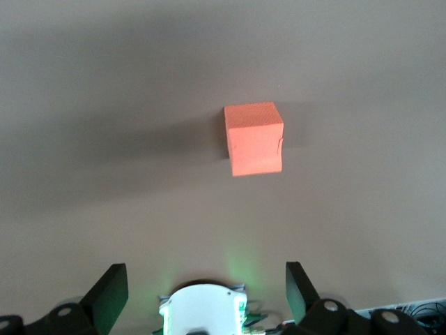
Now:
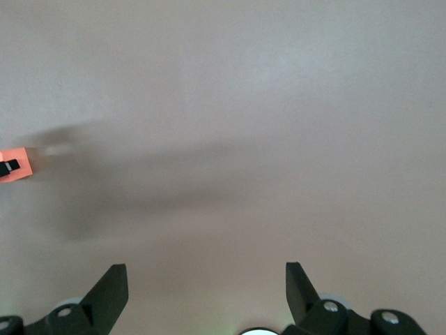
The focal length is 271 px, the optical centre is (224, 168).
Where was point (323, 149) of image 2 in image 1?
[273, 39]
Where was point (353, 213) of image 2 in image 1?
[319, 144]
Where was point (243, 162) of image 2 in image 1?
[130, 75]
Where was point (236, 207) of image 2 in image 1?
[137, 150]
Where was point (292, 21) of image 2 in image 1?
out of view
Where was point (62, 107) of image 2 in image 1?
out of view
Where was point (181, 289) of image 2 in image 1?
[90, 256]
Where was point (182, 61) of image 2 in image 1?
out of view
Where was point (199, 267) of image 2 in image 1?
[106, 231]
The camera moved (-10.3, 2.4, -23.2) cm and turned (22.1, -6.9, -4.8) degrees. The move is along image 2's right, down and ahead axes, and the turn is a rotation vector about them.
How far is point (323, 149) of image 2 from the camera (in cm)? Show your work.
Same point in image 1: (273, 39)
Lens distortion: small
Corrected for the turn = (273, 39) rotated by (-22.1, 6.9, 4.8) degrees = (307, 156)
Disparity in x = 307 - 323 = -16 px
Pixels from centre = 307 - 224 = 83 px
Depth = (focal length * move right - pixels from centre * move ahead) / disparity = (271 * (-10.3) - 83 * (-23.2)) / (-16) = (-2791.3 - (-1925.6)) / (-16) = -865.7 / (-16) = 54.1 cm
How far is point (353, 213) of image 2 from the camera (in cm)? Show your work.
Same point in image 1: (319, 144)
Lens distortion: small
Corrected for the turn = (319, 144) rotated by (-22.1, 6.9, 4.8) degrees = (361, 263)
Disparity in y = 263 - 213 = 50 px
Pixels from centre = 263 - 168 = 95 px
Depth = (focal length * move down - pixels from centre * move ahead) / disparity = (271 * 2.4 - 95 * (-23.2)) / 50 = (650.4 - (-2204)) / 50 = 2854.4 / 50 = 57.1 cm
